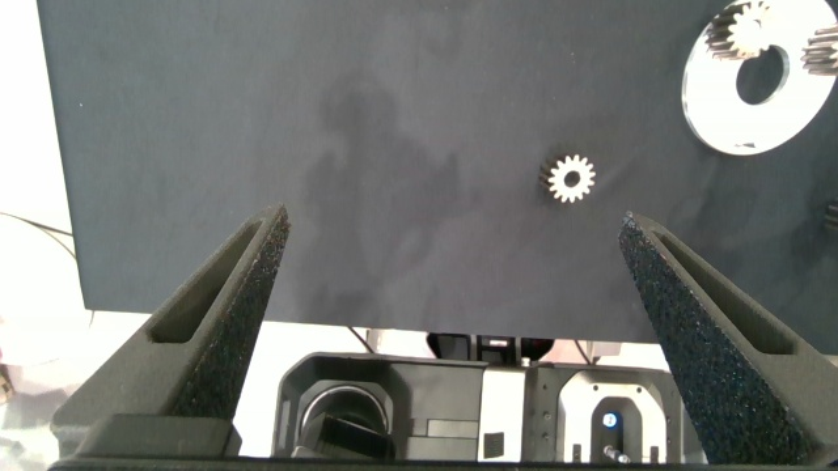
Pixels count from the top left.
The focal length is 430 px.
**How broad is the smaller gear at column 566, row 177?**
46 millimetres

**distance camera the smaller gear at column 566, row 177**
378 millimetres

